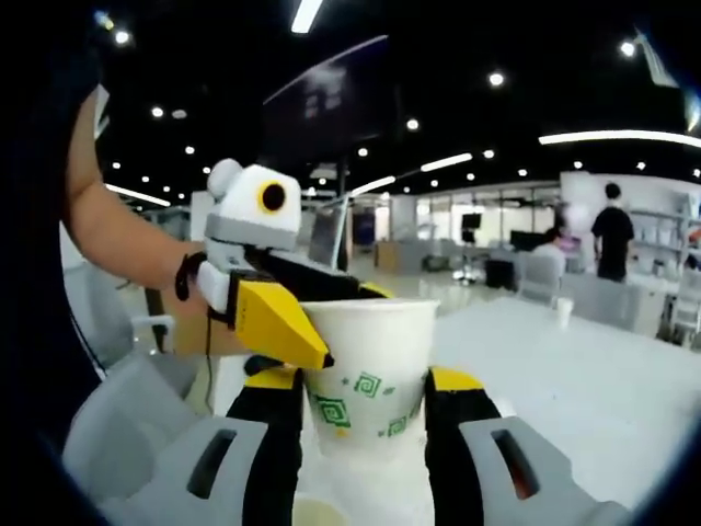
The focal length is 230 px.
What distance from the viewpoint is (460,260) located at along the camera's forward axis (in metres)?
5.487

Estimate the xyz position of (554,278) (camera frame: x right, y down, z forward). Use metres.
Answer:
(1.823, 0.115, 1.648)

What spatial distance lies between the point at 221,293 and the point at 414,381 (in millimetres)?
103

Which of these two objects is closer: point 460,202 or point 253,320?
point 253,320

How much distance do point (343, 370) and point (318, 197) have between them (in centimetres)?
631.9

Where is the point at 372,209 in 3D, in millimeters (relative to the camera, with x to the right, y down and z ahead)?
(279, -1525, 6102)

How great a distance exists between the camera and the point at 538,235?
393.4 centimetres

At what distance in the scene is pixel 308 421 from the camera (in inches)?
12.69

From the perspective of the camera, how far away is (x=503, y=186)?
4.752 m

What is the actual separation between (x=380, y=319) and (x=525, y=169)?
5.745 metres

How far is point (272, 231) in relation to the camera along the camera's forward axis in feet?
0.569

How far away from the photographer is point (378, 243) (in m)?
5.822

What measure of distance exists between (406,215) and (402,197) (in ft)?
1.635

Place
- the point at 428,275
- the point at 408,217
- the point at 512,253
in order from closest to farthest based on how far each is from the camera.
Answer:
the point at 512,253, the point at 428,275, the point at 408,217

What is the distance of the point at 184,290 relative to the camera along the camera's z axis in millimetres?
144

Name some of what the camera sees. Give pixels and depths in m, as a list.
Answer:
- upright printed cup (367,378): 0.085 m

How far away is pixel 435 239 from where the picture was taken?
580.5 cm

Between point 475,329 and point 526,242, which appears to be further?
point 526,242
